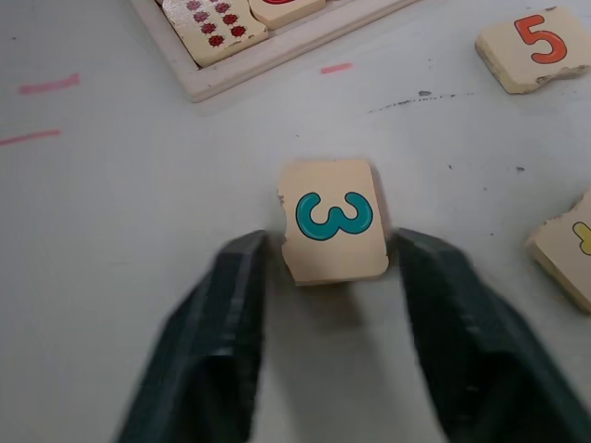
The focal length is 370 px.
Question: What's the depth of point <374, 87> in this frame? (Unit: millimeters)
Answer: roughly 124 millimeters

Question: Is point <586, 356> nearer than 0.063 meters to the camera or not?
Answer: nope

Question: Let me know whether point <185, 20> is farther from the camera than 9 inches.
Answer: nope

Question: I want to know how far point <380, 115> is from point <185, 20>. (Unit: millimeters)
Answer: roughly 79 millimeters

